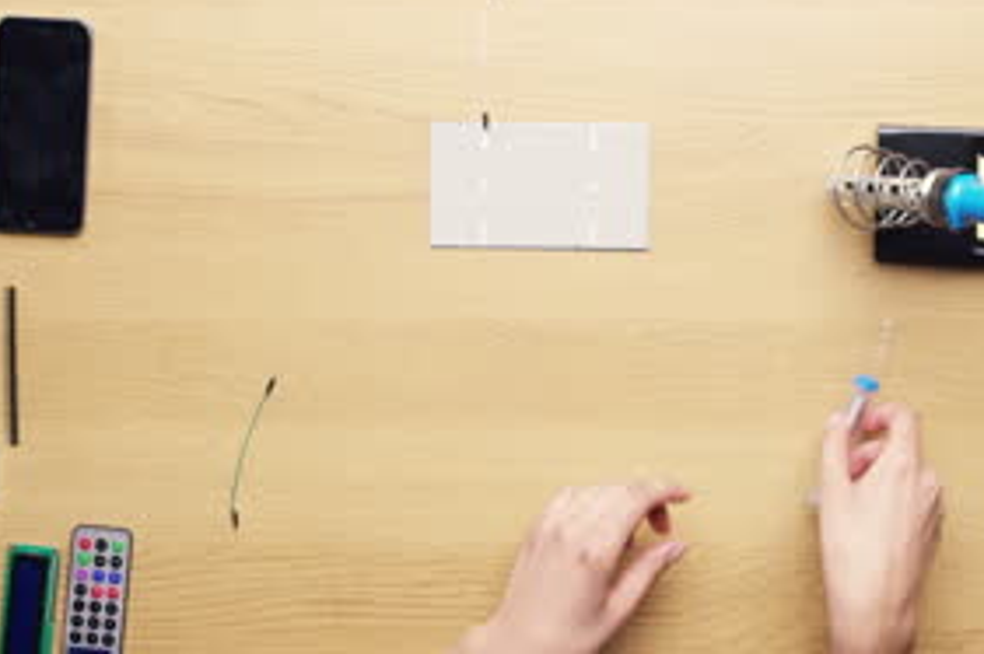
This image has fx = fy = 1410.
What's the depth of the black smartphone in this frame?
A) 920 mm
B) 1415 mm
A)
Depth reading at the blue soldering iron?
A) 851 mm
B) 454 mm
A)
